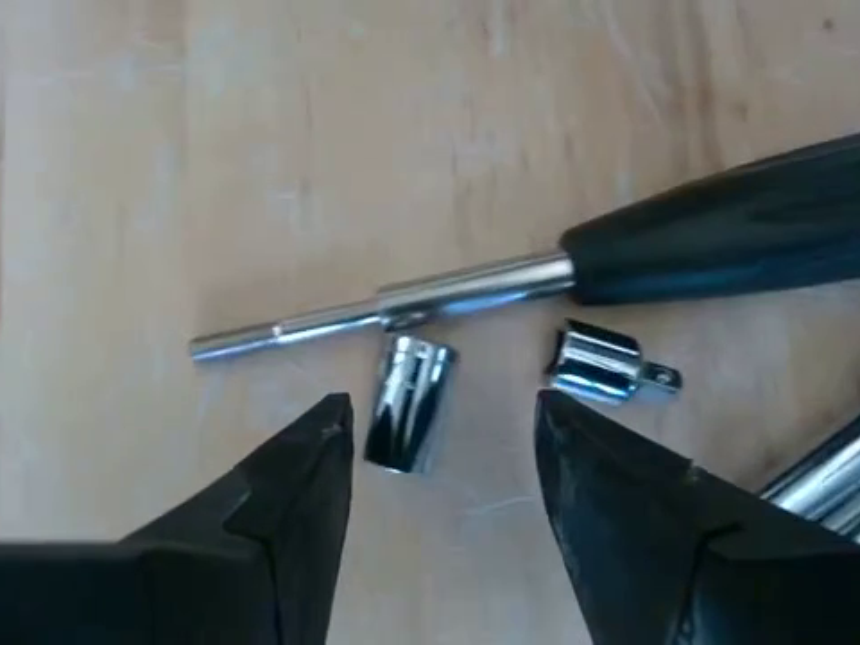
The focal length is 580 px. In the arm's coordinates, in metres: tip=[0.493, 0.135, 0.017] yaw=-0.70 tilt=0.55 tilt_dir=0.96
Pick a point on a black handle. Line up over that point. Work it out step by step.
Black handle: at (844, 208)
Where the gripper would land: (448, 423)
Offset right in the image ≈ 0.077 m
Offset up in the image ≈ 0.041 m
Image right, in the arm's axes = (cos(yaw), sin(yaw)) = (cos(-0.70), sin(-0.70)) = (0.765, -0.644)
Image up, in the arm's axes = (-sin(yaw), cos(yaw)) = (0.644, 0.765)
Move = offset right × image right + offset up × image up = 0.077 × (0.765, -0.644) + 0.041 × (0.644, 0.765) = (0.085, -0.018) m
Target = tip + move = (0.493, 0.135) + (0.085, -0.018) = (0.578, 0.117) m
Length of the move = √(0.085² + (-0.018)²) = 0.087 m
Lined up before moving (within 0.02 m)? 0.087 ≥ 0.02, so no
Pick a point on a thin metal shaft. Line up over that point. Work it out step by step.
Thin metal shaft: at (473, 289)
Where the gripper would land: (448, 423)
Offset right in the image ≈ 0.006 m
Offset up in the image ≈ 0.027 m
Image right, in the arm's axes = (cos(yaw), sin(yaw)) = (cos(-0.70), sin(-0.70)) = (0.765, -0.644)
Image up, in the arm's axes = (-sin(yaw), cos(yaw)) = (0.644, 0.765)
Move = offset right × image right + offset up × image up = 0.006 × (0.765, -0.644) + 0.027 × (0.644, 0.765) = (0.022, 0.017) m
Target = tip + move = (0.493, 0.135) + (0.022, 0.017) = (0.515, 0.152) m
Length of the move = √(0.022² + 0.017²) = 0.028 m
Lined up before moving (within 0.02 m)? 0.028 ≥ 0.02, so no
